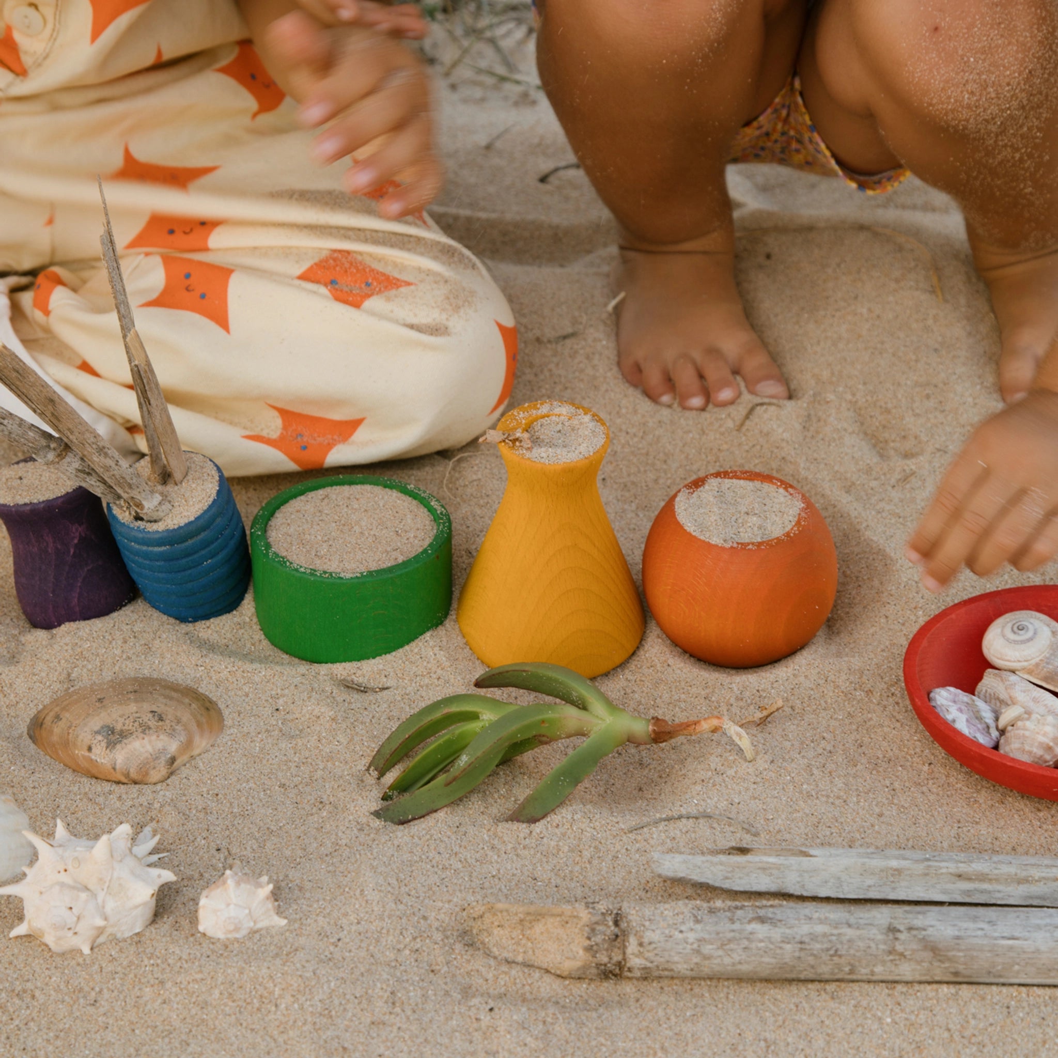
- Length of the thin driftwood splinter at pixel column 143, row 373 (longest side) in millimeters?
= 110
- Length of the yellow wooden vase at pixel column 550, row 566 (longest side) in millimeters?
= 94
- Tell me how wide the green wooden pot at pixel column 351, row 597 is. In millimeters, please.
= 71
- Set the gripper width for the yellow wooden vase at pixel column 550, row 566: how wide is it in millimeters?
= 56
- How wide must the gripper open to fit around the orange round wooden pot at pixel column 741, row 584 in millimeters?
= 69
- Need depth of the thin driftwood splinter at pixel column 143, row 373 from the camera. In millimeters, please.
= 569
